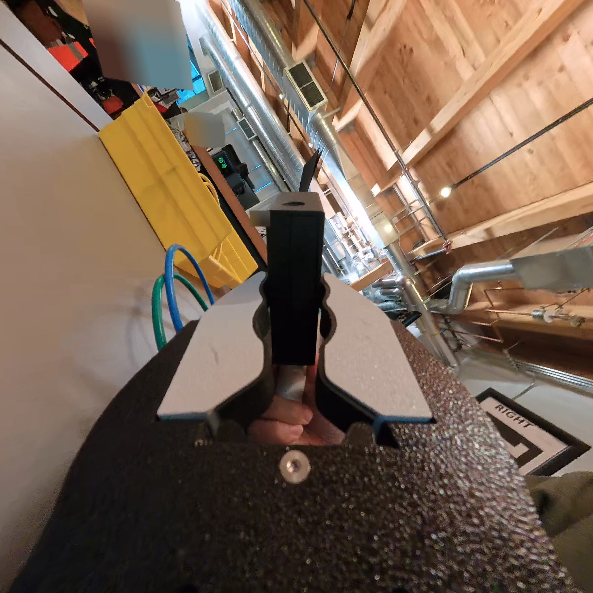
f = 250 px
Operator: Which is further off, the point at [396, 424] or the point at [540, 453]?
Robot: point at [540, 453]
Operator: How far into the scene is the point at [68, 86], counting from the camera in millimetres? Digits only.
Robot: 413
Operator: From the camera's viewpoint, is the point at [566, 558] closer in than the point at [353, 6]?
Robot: Yes
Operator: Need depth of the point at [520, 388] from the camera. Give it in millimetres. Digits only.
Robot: 2999
